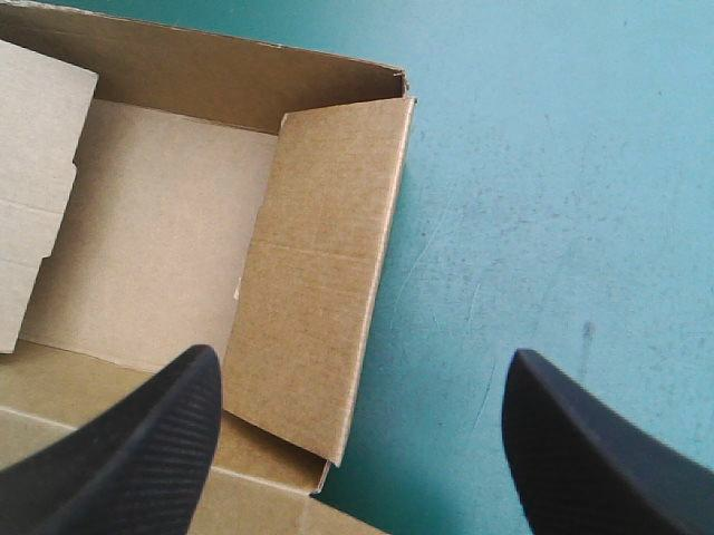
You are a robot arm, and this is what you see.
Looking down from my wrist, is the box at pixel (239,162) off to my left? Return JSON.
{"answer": true}
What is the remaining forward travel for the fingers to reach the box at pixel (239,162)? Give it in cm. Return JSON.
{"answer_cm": 28.3}
